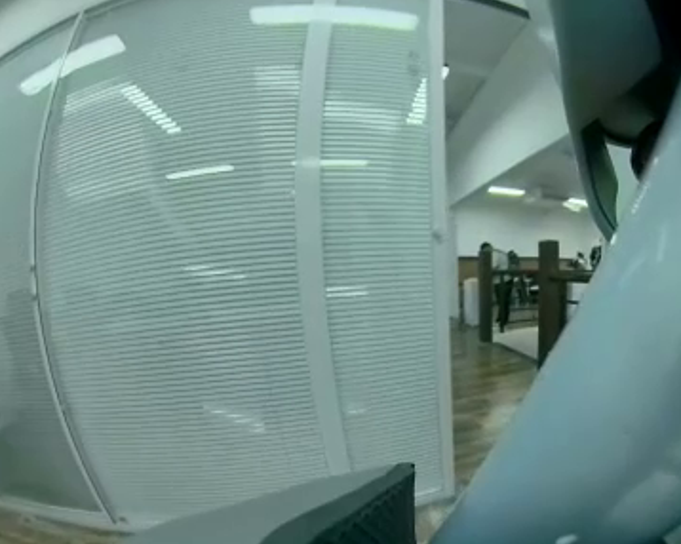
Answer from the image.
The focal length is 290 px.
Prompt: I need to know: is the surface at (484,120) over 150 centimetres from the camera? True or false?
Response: True

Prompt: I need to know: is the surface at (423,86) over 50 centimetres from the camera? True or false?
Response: True

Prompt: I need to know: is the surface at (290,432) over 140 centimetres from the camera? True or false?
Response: False

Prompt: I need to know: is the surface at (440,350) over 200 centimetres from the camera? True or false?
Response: False

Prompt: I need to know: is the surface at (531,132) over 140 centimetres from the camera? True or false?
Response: True

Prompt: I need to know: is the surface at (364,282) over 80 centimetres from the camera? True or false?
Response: True

